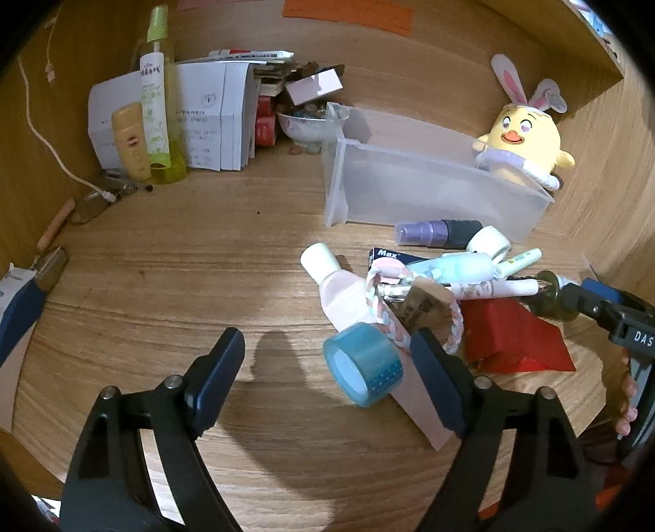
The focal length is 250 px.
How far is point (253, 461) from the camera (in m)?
0.088
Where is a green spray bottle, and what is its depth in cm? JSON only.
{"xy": [157, 102], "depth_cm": 17.4}
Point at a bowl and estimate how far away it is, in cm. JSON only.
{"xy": [307, 127], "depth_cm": 29.5}
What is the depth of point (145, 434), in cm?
8.3
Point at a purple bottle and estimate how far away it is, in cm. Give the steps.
Position in the image: (438, 233)
Endpoints: (439, 220), (439, 249)
Size in pixels = 249 - 220 = 29 px
Real size ≈ 2.5 cm
Depth = focal length * real size / size in pixels = 250 * 2.5 / 29 = 21.6 cm
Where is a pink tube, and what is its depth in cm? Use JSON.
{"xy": [348, 298], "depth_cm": 14.6}
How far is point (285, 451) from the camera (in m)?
0.094
